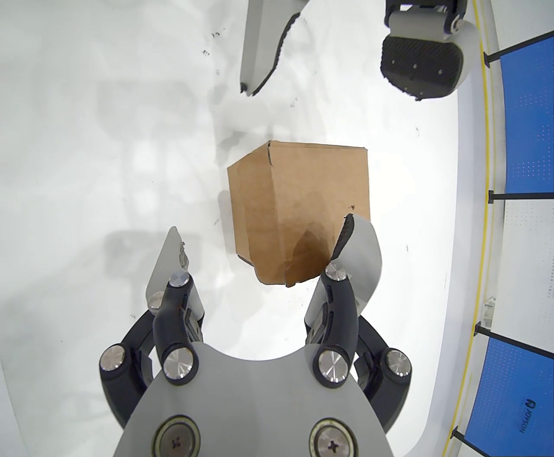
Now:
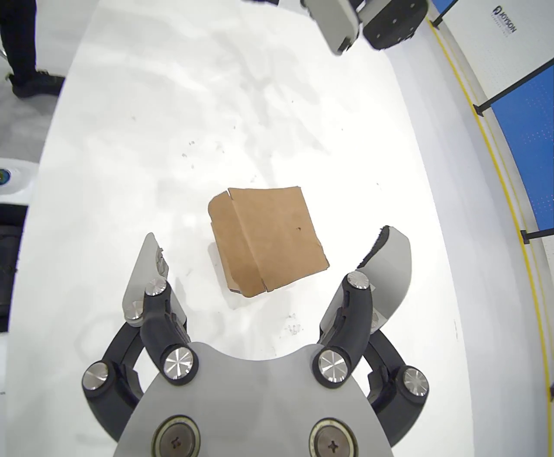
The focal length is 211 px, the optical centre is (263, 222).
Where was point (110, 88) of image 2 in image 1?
out of view
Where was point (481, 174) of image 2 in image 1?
[472, 130]
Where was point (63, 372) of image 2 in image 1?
[76, 336]
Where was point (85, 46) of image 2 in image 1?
out of view
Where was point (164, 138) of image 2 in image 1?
[175, 22]
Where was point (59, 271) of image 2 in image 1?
[45, 214]
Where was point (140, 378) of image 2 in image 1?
hidden
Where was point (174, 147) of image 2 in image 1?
[189, 39]
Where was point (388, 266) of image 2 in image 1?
moved
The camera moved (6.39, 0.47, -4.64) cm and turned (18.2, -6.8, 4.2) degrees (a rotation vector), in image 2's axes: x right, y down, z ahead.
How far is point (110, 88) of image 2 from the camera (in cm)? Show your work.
In image 1: out of view, so can't triangulate
Depth ≈ 26.0 cm
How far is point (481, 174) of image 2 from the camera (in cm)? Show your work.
In image 1: (472, 130)
Lens distortion: too large to triangulate
Depth ≈ 167.2 cm
